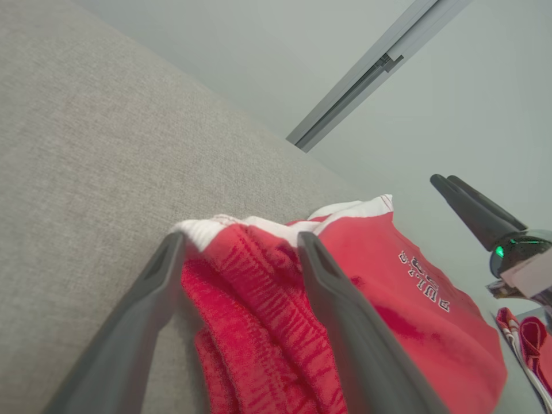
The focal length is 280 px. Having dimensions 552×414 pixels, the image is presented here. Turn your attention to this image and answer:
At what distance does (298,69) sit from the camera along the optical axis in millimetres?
544

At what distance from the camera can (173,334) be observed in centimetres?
10.3

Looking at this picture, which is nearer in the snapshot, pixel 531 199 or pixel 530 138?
pixel 530 138

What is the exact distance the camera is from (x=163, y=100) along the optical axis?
0.627 feet

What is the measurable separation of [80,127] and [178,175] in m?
0.052

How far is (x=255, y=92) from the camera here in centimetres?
56.7

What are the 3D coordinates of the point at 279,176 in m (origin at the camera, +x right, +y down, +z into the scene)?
(0.002, -0.024, 0.235)

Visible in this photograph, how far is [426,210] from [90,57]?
2.800 ft

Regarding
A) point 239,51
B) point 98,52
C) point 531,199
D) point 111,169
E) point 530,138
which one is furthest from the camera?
point 531,199

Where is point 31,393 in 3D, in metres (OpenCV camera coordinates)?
(-0.066, 0.051, 0.065)

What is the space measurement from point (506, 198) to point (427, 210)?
197 millimetres

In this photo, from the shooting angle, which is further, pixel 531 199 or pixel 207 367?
pixel 531 199

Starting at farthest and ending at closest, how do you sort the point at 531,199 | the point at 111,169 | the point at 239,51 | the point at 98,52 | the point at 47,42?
the point at 531,199 → the point at 239,51 → the point at 98,52 → the point at 47,42 → the point at 111,169

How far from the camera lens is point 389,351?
62 millimetres

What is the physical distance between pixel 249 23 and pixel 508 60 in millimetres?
480

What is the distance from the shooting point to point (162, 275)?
7.6 centimetres

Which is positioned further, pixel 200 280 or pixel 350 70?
pixel 350 70

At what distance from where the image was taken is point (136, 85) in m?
0.180

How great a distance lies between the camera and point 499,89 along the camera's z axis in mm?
595

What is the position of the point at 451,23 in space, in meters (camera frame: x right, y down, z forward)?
(0.300, -0.314, 0.514)

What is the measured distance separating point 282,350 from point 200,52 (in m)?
0.534

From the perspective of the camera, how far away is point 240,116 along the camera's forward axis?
0.855 ft

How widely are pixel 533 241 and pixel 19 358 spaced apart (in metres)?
0.315
